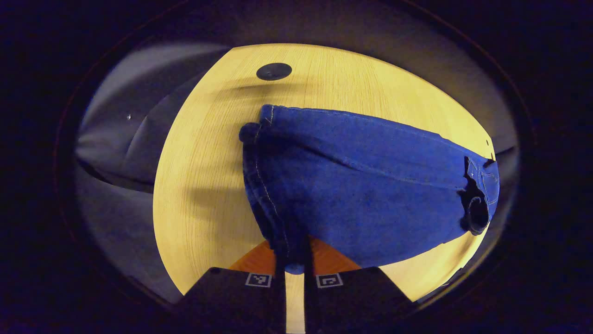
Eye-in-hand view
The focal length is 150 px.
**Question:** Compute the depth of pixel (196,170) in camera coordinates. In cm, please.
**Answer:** 14.4 cm

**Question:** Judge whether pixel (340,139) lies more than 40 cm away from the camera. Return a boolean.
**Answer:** False

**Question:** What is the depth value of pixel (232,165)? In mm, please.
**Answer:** 145 mm

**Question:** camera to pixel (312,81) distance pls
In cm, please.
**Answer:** 16.9 cm

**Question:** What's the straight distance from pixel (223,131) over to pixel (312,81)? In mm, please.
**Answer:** 138 mm

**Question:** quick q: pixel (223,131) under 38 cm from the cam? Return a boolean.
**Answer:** True

